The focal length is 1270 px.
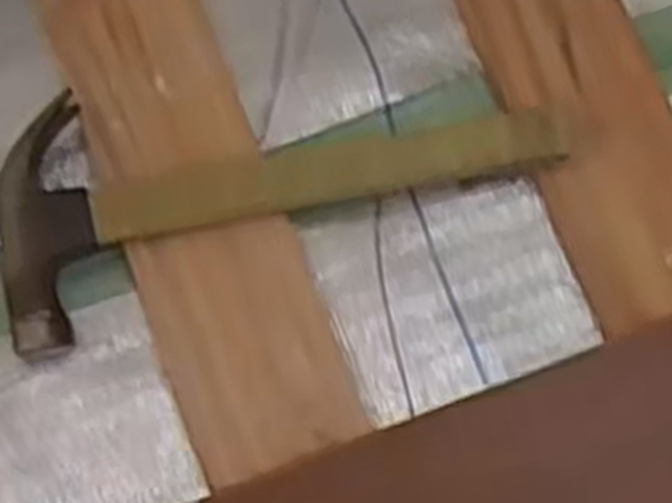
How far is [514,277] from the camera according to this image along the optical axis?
0.66m

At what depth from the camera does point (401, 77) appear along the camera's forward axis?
68.5 cm

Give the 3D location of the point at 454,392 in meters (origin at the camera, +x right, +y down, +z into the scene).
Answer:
(0.058, 0.069, 0.631)

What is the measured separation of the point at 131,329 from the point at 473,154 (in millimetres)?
193

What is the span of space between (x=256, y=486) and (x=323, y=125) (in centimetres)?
19.4

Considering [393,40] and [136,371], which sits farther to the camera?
[393,40]

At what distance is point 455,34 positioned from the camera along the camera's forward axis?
0.69m

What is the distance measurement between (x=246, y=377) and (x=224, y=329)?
27 mm

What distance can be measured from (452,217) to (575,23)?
126mm

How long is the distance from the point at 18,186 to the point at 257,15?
162mm

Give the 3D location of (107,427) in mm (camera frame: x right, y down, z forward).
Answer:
(-112, 86, 620)

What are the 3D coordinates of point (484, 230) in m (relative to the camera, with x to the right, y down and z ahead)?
(0.076, -0.010, 0.664)

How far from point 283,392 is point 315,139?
0.13 m

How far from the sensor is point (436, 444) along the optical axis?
24.47 inches

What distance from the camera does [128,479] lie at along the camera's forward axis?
2.008 feet

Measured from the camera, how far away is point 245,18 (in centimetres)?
68.8

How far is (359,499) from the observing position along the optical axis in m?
0.60

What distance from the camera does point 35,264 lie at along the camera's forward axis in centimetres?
61.5

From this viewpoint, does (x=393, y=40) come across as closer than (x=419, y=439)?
No

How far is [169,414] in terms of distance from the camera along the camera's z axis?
24.45 inches
